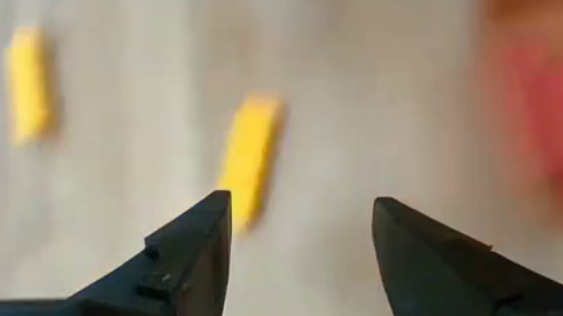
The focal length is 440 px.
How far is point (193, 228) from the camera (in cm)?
8.5
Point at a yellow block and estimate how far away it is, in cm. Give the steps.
Position in the image: (26, 52)
Edges: (10, 86), (47, 83)
Size in pixels = sqrt((47 - 10)^2 + (86 - 83)^2) = 37 px
Actual size ≈ 2.7 cm
Distance from the camera = focal length * actual size / size in pixels = 440 * 2.7 / 37 = 32.1 cm
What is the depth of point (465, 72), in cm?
25.5
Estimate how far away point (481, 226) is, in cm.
23.8
